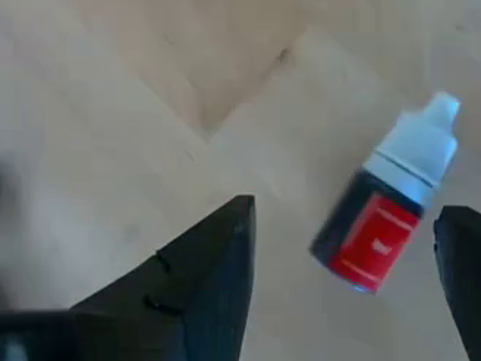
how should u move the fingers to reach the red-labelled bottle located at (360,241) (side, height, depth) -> Relative to the gripper's fingertips, the red-labelled bottle located at (360,241) is positioned 0.001 m right, 0.001 m down and 0.007 m back.
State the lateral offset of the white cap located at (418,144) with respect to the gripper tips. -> Measured sideways from the fingers, the position of the white cap located at (418,144) is 0.015 m right.
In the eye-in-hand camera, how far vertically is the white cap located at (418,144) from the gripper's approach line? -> In the eye-in-hand camera, the up/down gap between the gripper's aim and the white cap located at (418,144) is 0.017 m up.
